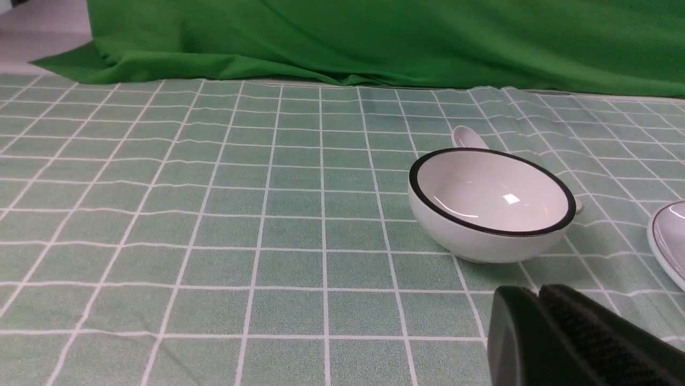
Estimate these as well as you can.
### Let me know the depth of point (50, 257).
324 mm.

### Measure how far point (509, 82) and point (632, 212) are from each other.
272 mm.

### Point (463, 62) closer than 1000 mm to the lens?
Yes.

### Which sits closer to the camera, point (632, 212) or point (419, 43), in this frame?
Point (632, 212).

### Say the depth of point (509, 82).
633 mm.

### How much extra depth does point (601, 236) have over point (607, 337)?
293 mm.

